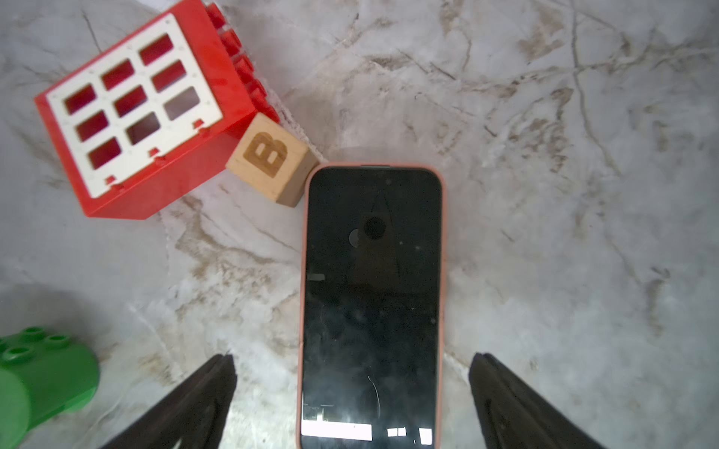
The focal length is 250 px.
### Suppose a hand passes sideways just in front of the lens, blocking the pink-cased phone later than the wooden cube at column 273, row 161. From which side, left or right, did it enter?
Left.

### Which direction, left or right as seen in the image, should the pink-cased phone be nudged to get it closer to the wooden cube at column 273, row 161?
Left.

